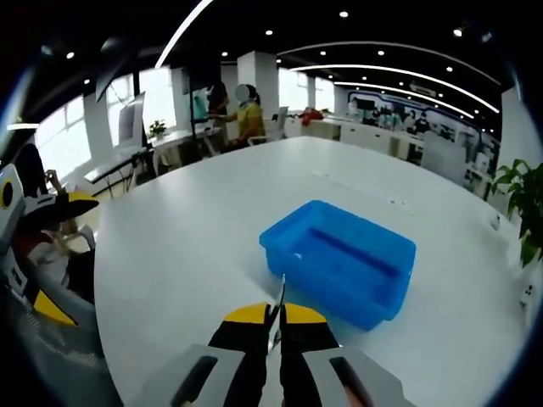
farther one between the point at [282, 74] and the point at [395, 231]:
The point at [282, 74].
the point at [299, 259] depth (from camera):
17.0 cm.
lens-to-point at [170, 334] distance:
14.3 cm.
measured depth of the point at [292, 236]:
24.6 cm.
